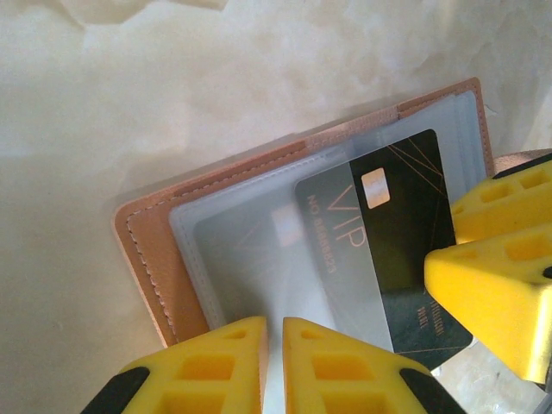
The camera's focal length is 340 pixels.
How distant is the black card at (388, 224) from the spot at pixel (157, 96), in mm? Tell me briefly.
Just about 79 mm.
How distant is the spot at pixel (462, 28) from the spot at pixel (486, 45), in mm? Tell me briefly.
Just about 21 mm.
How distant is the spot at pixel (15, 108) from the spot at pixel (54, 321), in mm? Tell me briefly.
Just about 47 mm.
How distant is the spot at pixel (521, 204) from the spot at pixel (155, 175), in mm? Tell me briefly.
Just about 113 mm.
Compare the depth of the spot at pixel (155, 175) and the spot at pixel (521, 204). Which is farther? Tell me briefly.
My answer is the spot at pixel (521, 204).
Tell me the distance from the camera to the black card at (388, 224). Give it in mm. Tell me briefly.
111 mm, roughly.
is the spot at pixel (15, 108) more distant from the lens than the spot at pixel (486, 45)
no
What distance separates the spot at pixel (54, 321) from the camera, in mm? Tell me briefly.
That's 76 mm.
